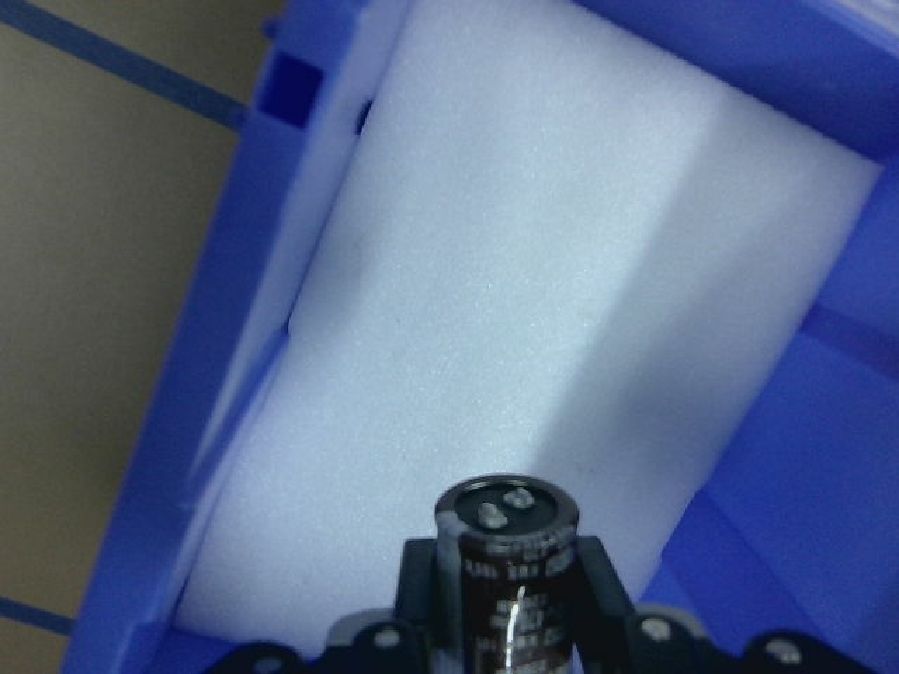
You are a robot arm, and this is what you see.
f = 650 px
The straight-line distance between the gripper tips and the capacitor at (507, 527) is 0.04 m.
